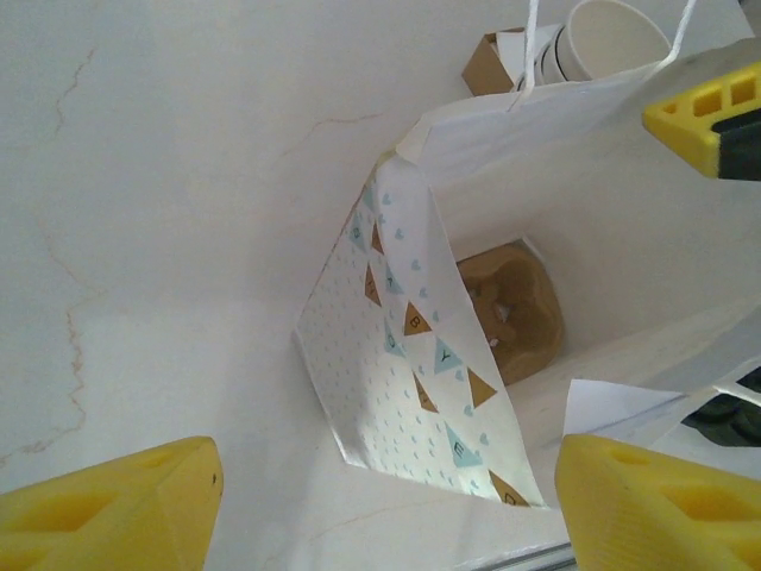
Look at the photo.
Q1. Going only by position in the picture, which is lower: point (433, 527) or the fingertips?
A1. point (433, 527)

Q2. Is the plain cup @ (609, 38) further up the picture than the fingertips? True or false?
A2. true

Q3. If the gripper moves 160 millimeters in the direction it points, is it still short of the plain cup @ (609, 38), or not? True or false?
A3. true

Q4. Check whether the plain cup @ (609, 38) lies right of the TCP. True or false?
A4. true

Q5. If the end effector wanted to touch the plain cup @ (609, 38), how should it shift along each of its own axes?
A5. right by 151 millimeters, up by 87 millimeters, forward by 286 millimeters

